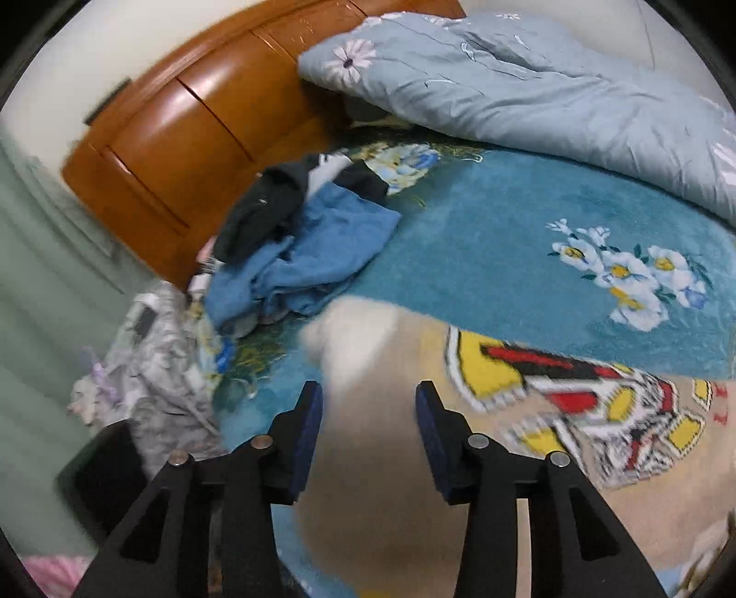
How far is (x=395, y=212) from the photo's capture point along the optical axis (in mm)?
430

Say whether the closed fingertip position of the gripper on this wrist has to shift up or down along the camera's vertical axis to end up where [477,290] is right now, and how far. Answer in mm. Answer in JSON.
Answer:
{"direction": "up", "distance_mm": 64}

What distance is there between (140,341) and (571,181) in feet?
3.010

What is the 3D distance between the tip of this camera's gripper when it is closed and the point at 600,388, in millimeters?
213

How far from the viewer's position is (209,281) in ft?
2.015

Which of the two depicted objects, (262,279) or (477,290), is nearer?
(477,290)

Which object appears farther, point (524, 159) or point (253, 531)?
point (524, 159)

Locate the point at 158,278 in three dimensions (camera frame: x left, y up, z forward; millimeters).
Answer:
(615, 106, 660)

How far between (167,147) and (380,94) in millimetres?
554

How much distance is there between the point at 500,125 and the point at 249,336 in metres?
0.590

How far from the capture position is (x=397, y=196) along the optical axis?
1.577 feet

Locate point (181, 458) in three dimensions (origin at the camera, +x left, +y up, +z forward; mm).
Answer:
(56, -43, 63)

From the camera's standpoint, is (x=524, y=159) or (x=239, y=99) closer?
(x=524, y=159)

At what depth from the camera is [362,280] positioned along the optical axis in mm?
399

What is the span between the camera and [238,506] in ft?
0.168

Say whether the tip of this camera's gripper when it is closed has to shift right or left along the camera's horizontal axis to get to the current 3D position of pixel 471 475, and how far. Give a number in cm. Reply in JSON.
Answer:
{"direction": "right", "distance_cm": 2.9}

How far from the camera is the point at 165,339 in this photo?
45.3 centimetres

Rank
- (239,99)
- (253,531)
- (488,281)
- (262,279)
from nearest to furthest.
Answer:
(253,531), (488,281), (262,279), (239,99)

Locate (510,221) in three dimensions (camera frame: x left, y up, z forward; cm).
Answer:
(-19.7, 12.7, 33.4)

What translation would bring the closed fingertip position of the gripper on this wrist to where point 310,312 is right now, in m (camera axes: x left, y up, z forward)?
(0.080, 0.040, 0.267)

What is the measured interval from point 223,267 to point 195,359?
0.222 m

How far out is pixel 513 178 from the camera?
371 mm

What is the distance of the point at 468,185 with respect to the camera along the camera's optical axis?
0.409 meters

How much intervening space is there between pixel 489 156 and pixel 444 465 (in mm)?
530

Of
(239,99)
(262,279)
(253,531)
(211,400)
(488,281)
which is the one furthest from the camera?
(239,99)

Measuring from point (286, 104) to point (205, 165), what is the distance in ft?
0.957

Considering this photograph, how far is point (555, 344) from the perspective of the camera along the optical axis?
23.0cm
